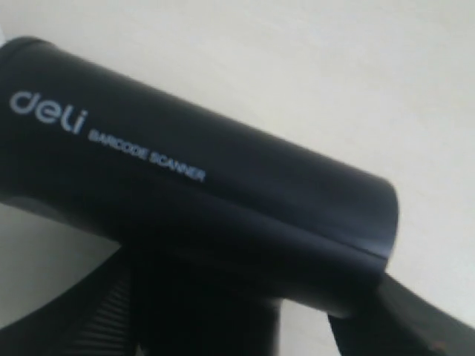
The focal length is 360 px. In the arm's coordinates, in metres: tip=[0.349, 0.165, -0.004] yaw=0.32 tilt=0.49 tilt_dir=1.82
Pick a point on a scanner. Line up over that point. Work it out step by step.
Scanner: at (186, 193)
Going straight down, the gripper lands at: (234, 261)
Offset right in the image ≈ -0.013 m
Offset up in the image ≈ 0.020 m
Image right, in the arm's axes = (cos(yaw), sin(yaw)) = (cos(0.32), sin(0.32)) = (0.949, 0.315)
Image up, in the arm's axes = (-sin(yaw), cos(yaw)) = (-0.315, 0.949)
Move = offset right × image right + offset up × image up = -0.013 × (0.949, 0.315) + 0.020 × (-0.315, 0.949) = (-0.019, 0.015) m
New position = tip + move = (0.349, 0.165) + (-0.019, 0.015) = (0.330, 0.180) m
Distance to move = √((-0.019)² + 0.015²) = 0.024 m
Already lined up (within 0.02 m)? 0.024 ≥ 0.02, so no
